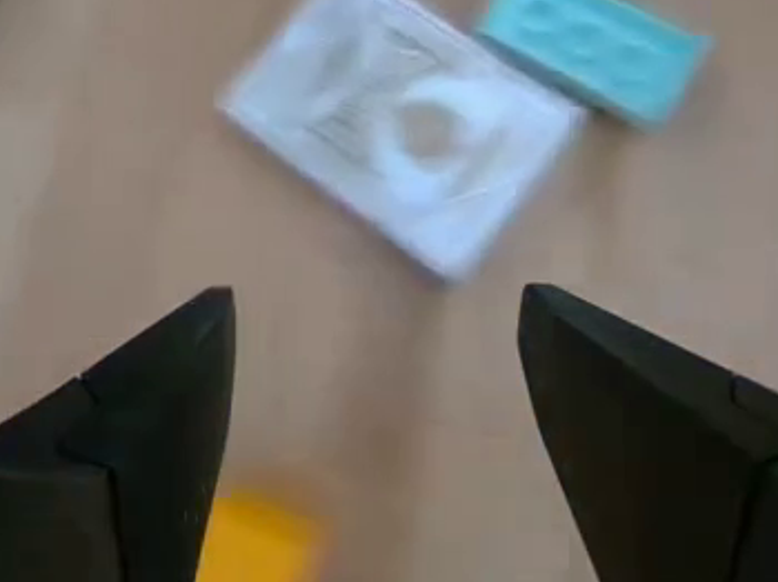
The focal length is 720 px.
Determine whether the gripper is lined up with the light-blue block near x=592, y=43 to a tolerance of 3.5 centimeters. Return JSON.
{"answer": false}
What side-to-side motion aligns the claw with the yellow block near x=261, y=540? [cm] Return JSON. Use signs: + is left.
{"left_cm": 2.3}
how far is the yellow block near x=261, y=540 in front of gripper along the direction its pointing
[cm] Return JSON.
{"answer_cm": 5.3}
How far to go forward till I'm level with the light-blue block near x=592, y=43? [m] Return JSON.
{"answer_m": 0.127}
